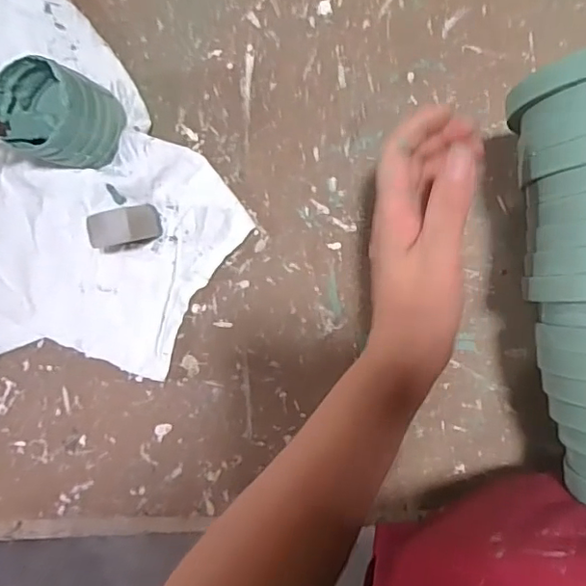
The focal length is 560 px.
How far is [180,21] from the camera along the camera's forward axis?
43.3cm

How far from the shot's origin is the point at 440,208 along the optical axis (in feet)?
0.872

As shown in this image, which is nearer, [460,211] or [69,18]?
[460,211]

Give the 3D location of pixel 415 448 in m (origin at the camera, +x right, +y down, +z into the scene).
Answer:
(0.086, 0.106, 0.384)

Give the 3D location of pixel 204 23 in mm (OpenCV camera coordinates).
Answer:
(-65, -204, 428)

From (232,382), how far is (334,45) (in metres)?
0.256

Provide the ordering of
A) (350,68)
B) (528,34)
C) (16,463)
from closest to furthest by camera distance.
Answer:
(528,34) < (350,68) < (16,463)

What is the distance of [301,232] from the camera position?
0.408 metres

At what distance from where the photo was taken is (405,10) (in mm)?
380

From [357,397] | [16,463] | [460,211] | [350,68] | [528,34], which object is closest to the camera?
[460,211]

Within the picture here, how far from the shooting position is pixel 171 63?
0.439 metres

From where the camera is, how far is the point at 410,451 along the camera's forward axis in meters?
0.386

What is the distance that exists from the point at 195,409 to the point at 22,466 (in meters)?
0.163

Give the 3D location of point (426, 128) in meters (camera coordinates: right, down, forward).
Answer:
(0.072, -0.089, 0.292)

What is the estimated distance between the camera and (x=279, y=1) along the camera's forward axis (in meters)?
0.409

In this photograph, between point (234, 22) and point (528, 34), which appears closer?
point (528, 34)

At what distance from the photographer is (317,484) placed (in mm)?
305

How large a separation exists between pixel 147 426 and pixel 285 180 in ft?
0.703

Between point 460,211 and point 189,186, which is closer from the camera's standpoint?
point 460,211

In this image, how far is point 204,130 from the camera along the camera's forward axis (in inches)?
16.94

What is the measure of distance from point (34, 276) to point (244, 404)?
0.196 m

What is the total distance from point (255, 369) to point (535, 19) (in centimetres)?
31.3

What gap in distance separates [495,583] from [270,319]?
25.3cm
